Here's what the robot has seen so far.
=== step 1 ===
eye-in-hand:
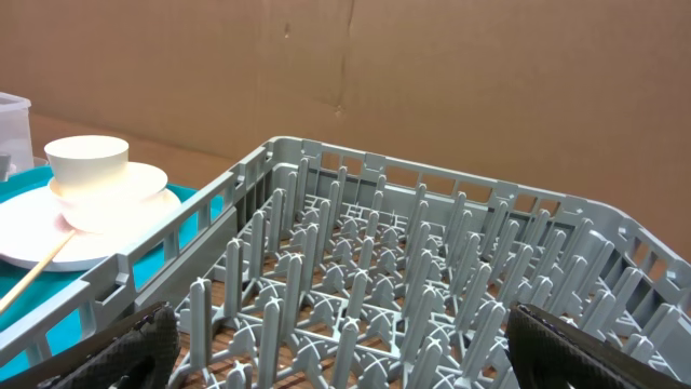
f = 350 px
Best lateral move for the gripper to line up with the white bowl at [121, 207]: left.
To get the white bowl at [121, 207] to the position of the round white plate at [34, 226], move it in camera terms 7.6 cm left, 1.9 cm down and 2.1 cm back.
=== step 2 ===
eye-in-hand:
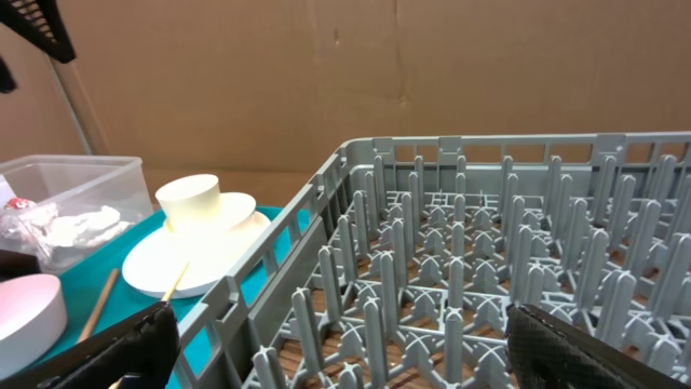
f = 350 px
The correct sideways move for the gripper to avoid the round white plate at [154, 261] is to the right.
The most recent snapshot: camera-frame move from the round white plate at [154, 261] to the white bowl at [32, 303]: 7.4 cm left, 2.5 cm down and 8.4 cm back
